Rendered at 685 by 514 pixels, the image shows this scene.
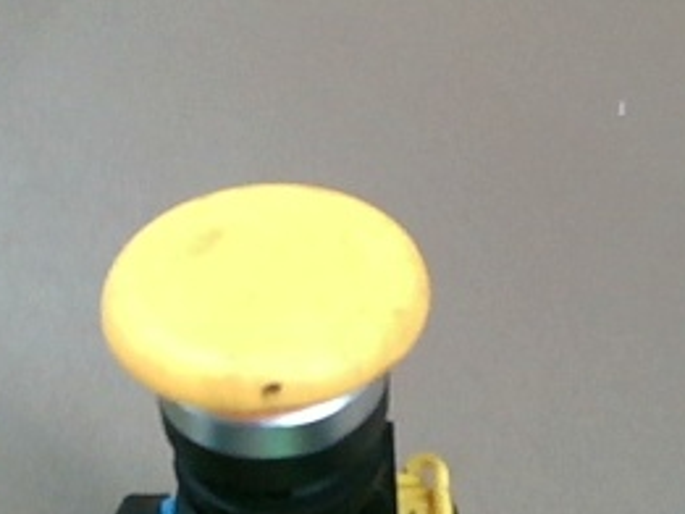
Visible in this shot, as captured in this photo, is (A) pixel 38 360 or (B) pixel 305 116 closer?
(A) pixel 38 360

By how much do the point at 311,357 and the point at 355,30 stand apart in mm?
288

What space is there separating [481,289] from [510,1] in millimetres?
119

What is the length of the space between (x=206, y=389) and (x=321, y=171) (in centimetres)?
25.1

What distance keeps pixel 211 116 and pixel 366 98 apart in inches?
2.24

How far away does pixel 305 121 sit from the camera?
36.7 centimetres

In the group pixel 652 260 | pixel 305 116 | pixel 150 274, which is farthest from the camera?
pixel 305 116

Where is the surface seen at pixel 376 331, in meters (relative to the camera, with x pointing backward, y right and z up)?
(-0.115, 0.004, -0.008)

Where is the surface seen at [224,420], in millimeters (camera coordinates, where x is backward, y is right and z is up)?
(-117, -13, -19)

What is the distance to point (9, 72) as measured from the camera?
1.271ft

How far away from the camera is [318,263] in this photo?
0.122m

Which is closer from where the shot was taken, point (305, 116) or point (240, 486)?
point (240, 486)

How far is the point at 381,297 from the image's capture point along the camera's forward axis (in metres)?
0.118

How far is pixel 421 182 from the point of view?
35.3cm

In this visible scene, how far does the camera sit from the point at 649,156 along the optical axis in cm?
34.9

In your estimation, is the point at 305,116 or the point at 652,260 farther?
the point at 305,116

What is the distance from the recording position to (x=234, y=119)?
0.370m

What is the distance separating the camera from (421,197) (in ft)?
1.148

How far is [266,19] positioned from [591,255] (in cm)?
15.3

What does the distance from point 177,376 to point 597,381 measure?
0.229m

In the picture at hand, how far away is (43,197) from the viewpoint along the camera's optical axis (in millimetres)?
363

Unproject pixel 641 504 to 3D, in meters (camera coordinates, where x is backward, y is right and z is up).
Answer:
(-0.302, 0.088, -0.073)

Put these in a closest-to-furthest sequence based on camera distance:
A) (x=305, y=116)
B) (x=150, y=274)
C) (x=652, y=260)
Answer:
1. (x=150, y=274)
2. (x=652, y=260)
3. (x=305, y=116)
